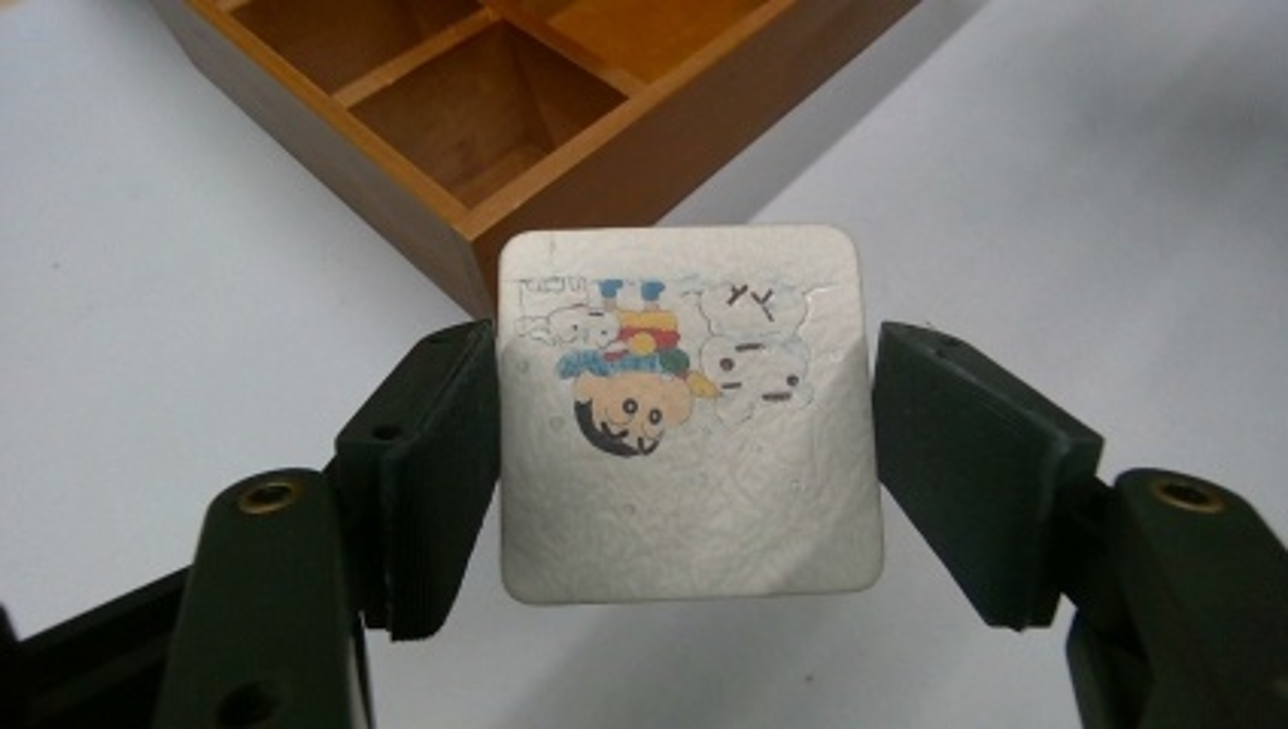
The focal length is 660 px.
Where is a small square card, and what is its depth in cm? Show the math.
Location: (691, 463)
Opposite edges: (681, 228), (692, 595)
Size in the image = √((692 - 681)² + (595 - 228)²) = 367 px
Actual size ≈ 5.3 cm
Distance = focal length × actual size / size in the image = 660 × 5.3 / 367 = 9.5 cm
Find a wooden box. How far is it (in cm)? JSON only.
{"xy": [493, 116], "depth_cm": 22.0}
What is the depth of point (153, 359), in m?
0.199
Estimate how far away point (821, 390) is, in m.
0.095
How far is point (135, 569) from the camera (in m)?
0.168
